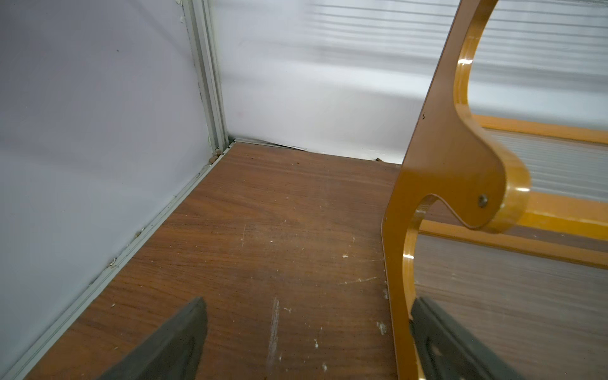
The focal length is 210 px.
* **estimated depth of the surface at (151, 273) (cm):** 23.2
* **proximity winner the surface at (464, 148) vs the surface at (75, 68):** surface at (464, 148)
* **distance camera to the surface at (288, 57) (cm):** 41.3
* **the surface at (159, 153) z distance from camera (cm):** 35.3
